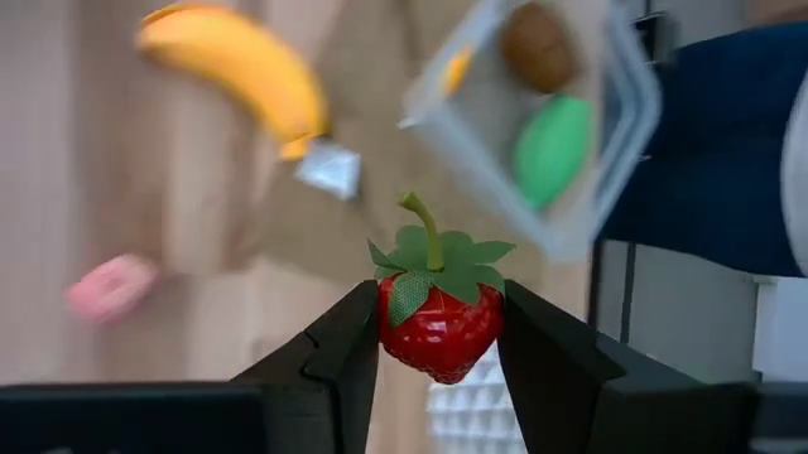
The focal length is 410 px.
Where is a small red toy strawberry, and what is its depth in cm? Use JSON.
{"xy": [442, 285], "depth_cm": 9.7}
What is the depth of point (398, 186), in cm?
27.2
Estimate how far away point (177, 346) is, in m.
0.221
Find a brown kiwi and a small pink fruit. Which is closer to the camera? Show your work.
Brown kiwi: pixel (537, 51), depth ≈ 29.0 cm
Small pink fruit: pixel (110, 289), depth ≈ 18.7 cm
Compare the depths: 18.7 < 29.0
Answer: small pink fruit
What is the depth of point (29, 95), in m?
0.184
